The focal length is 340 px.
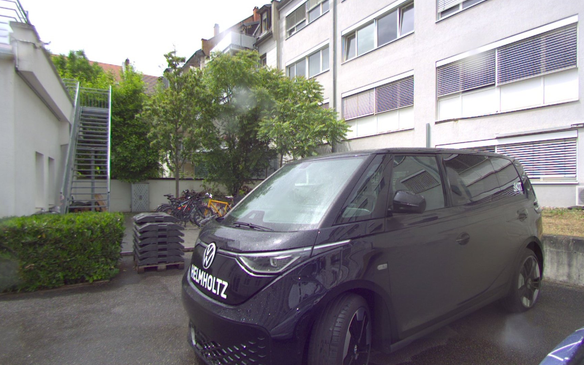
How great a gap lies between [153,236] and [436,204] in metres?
4.70

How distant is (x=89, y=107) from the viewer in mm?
14011

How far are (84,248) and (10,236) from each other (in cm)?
95

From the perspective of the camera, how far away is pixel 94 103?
17043 mm

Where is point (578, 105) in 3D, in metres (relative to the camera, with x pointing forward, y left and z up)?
(9.44, -7.83, 2.03)

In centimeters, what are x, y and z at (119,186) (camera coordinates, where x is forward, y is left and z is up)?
(1732, 886, -21)

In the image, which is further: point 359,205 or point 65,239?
point 65,239

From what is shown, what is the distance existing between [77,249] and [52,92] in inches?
223

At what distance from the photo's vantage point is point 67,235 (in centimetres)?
507

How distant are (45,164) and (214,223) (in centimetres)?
952

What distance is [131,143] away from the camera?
54.1 feet

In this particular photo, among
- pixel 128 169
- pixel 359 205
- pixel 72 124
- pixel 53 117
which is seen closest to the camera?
pixel 359 205

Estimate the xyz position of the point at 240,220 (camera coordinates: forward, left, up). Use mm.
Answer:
(3192, 490, -346)

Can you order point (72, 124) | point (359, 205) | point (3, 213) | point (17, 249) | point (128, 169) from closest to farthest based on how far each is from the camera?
point (359, 205) < point (17, 249) < point (3, 213) < point (72, 124) < point (128, 169)

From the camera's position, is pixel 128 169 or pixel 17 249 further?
pixel 128 169

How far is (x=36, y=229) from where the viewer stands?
4.83 metres

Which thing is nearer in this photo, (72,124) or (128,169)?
(72,124)

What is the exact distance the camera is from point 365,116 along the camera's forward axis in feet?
53.0

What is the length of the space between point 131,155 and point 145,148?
97 cm

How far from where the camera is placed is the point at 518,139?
1064 centimetres

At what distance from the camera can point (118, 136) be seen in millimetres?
17077

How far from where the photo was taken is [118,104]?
1724cm

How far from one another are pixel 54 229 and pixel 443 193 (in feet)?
17.7
